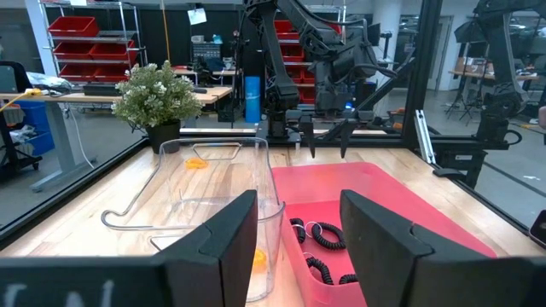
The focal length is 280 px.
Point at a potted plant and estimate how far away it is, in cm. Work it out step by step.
Location: (158, 102)
Endpoints: (126, 71), (180, 124)
Span in pixels = sqrt((180 - 126)**2 + (124 - 71)**2) = 76 px
True span ~ 17.7 cm
Distance = focal length * true span / span in pixels = 280 * 17.7 / 76 = 65.2 cm
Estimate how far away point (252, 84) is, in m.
3.222
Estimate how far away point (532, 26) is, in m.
3.265
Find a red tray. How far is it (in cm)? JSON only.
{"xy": [71, 26], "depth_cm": 336.9}
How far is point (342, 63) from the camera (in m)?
0.541
